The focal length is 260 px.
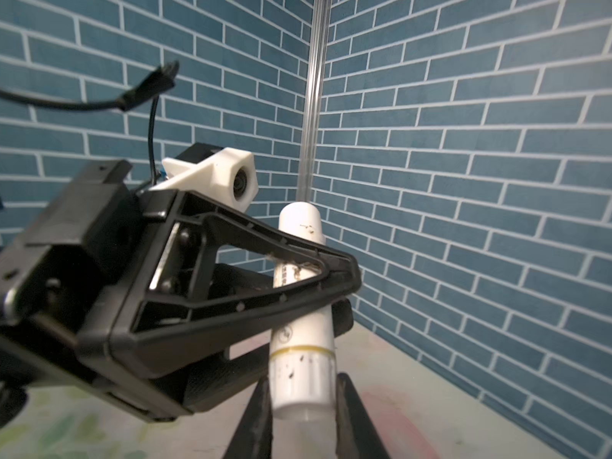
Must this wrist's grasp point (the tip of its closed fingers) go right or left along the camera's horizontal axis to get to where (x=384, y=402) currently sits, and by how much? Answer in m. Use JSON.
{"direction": "right", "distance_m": 0.141}

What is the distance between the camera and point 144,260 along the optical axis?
0.280ft

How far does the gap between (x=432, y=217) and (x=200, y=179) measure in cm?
51.9

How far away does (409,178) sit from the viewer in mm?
587

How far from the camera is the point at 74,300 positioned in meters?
0.07

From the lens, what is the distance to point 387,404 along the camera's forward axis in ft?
1.47

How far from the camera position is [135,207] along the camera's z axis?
9.4cm

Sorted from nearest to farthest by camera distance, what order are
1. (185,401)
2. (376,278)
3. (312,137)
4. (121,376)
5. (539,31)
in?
(121,376), (185,401), (539,31), (376,278), (312,137)

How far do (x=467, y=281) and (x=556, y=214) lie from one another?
172 mm

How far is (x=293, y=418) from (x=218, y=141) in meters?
0.63

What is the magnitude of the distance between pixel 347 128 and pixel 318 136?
10.6 cm

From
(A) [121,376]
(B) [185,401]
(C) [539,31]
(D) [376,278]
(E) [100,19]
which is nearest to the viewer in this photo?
(A) [121,376]

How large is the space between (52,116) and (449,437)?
2.657 feet

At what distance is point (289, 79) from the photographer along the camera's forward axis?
72.1 centimetres

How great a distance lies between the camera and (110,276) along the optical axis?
78 millimetres

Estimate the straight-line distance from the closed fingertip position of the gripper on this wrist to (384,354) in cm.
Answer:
55.2

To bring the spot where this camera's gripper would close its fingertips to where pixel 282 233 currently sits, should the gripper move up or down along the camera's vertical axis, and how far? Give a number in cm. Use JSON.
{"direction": "up", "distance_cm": 5.2}

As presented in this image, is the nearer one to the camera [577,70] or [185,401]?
[185,401]

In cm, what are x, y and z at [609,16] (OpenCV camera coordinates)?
(40.6, -26.9, 36.8)

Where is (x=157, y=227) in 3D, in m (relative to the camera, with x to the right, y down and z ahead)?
(-0.055, 0.000, 0.095)

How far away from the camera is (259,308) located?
0.09 m

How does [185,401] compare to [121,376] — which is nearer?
[121,376]

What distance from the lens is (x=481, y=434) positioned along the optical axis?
415 mm

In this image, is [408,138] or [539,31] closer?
[539,31]

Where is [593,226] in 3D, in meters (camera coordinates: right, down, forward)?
(0.416, -0.004, 0.384)

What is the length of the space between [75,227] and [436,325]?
0.63 metres

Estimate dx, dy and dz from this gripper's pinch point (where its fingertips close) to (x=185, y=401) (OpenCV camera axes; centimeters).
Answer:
(-4.7, 1.2, 1.1)
